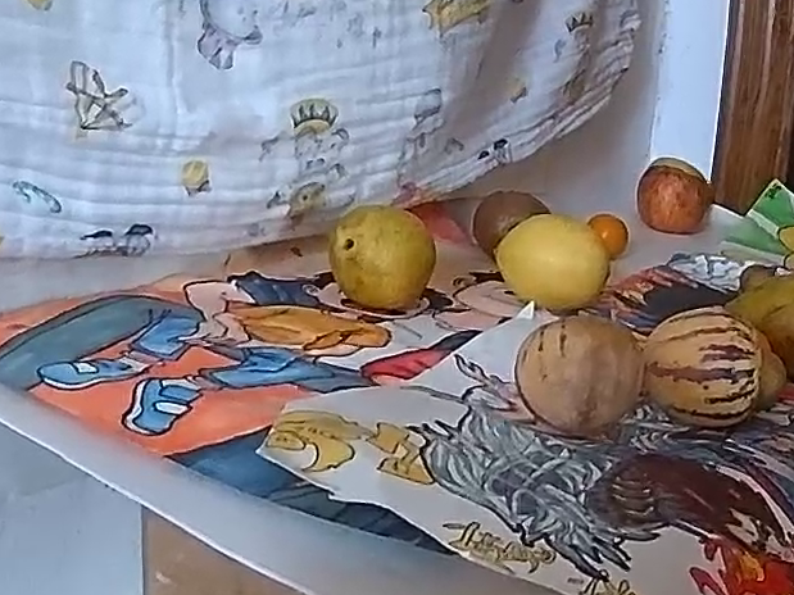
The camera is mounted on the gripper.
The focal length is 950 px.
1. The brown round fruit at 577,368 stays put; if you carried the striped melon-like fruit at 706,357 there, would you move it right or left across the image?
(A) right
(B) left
(B)
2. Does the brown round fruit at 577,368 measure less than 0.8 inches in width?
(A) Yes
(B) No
(B)
